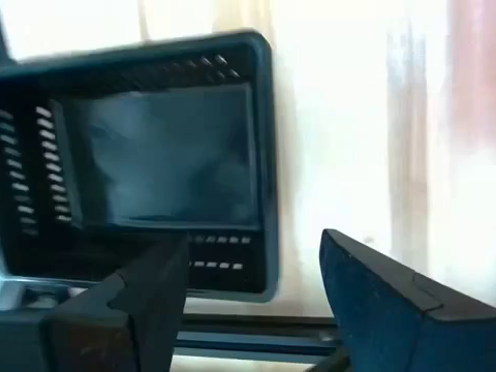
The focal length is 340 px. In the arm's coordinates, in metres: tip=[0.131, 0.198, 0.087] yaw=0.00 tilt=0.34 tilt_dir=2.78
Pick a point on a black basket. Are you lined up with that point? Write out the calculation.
Black basket: at (159, 155)
Going straight down, the gripper lands at: (275, 210)
Offset right in the picture: about -0.081 m
Offset up in the picture: about 0.014 m
Picture right, in the arm's axes = (cos(yaw), sin(yaw)) = (cos(0.00), sin(0.00)) = (1.000, 0.000)
Picture up, in the arm's axes = (-sin(yaw), cos(yaw)) = (0.000, 1.000)
Move = offset right * picture right + offset up * picture up = -0.081 * (1.000, 0.000) + 0.014 * (0.000, 1.000) = (-0.081, 0.014) m
Target = tip + move = (0.131, 0.198) + (-0.081, 0.014) = (0.050, 0.212) m
Distance to move = sqrt((-0.081)^2 + 0.014^2) = 0.082 m
Lined up (within 0.02 m)? 0.082 >= 0.02, so no
